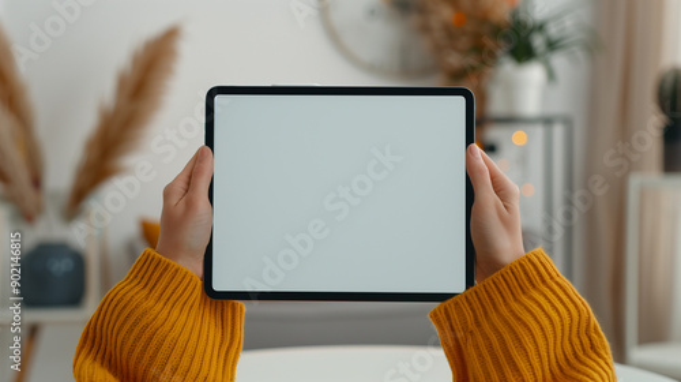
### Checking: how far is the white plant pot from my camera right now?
~2.60 m

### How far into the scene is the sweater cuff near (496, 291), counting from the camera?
~1.13 m

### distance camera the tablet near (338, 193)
~1.15 m

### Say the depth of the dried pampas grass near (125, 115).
~2.29 m

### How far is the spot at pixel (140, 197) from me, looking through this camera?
~2.60 m

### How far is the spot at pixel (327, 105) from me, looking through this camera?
~1.15 m

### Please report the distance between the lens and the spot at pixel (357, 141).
~1.15 m

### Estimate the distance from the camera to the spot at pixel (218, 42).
~2.61 m

